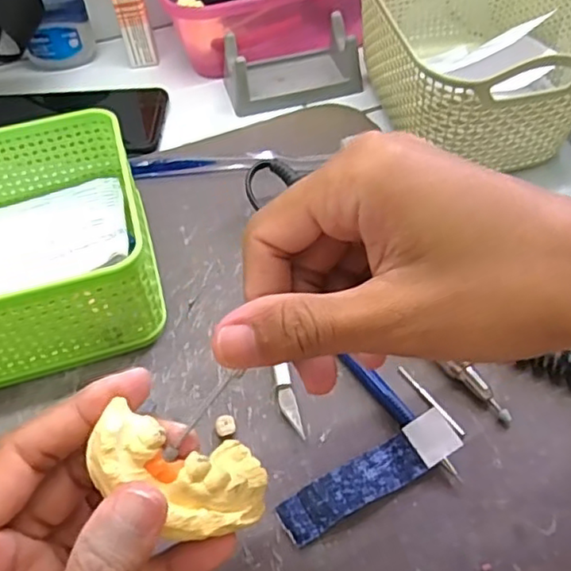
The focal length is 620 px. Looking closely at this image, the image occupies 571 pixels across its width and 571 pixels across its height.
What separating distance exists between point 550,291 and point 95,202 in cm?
25.8

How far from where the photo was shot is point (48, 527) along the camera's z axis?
0.21 meters

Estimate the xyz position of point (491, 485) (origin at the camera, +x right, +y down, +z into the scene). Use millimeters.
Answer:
(89, 86, 268)

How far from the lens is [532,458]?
27.5cm

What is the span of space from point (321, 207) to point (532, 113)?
0.22 metres

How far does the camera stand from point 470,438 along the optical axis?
0.28 metres

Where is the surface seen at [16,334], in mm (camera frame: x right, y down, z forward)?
(-125, 23, 287)

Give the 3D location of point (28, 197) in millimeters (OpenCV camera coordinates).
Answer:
(-158, -54, 379)

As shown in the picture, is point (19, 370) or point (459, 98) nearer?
point (19, 370)

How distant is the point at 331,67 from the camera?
1.557ft

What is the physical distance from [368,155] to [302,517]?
0.16 metres

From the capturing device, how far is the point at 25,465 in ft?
0.62

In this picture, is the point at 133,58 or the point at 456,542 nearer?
the point at 456,542

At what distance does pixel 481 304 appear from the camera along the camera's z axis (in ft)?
0.56

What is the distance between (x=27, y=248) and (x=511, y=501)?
0.26 m

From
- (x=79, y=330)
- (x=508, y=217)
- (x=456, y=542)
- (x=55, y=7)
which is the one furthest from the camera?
(x=55, y=7)

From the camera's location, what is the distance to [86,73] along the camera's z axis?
505 millimetres

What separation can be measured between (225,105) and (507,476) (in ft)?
1.05

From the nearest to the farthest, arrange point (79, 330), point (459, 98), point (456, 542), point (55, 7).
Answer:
point (456, 542) → point (79, 330) → point (459, 98) → point (55, 7)

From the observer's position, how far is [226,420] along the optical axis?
0.942 ft

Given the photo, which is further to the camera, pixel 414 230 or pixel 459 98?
pixel 459 98

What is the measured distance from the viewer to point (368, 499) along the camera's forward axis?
26.1cm

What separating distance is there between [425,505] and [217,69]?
0.35 metres
